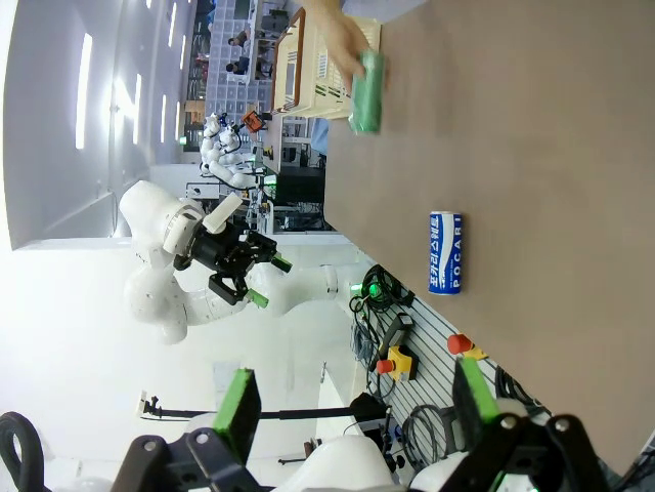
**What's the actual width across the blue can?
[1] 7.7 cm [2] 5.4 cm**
[2] 5.4 cm

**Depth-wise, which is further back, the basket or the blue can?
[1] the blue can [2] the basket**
[2] the basket

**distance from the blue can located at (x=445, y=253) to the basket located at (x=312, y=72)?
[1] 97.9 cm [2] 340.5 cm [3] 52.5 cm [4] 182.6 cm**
[3] 52.5 cm

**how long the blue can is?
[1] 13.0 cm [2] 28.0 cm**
[1] 13.0 cm

